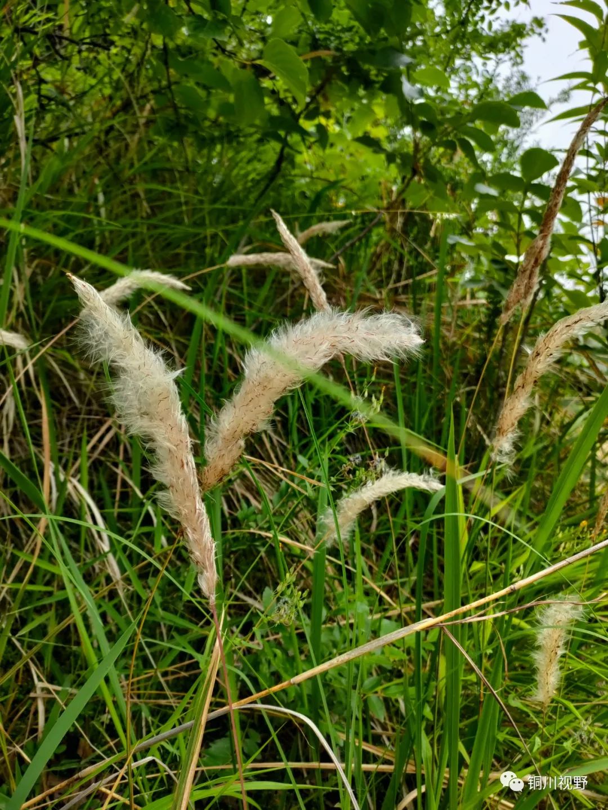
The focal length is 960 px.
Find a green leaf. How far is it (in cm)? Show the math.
Position in the image: (286, 67)
Edges: (269, 41), (305, 97)
Size in the image = √((305 − 269)² + (97 − 41)²) = 67 px
Real size ≈ 7.0 cm
Depth = focal length × real size / size in the image = 960 × 7.0 / 67 = 100.3 cm
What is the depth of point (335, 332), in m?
0.624
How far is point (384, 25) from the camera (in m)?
1.135
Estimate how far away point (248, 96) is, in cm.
113.7
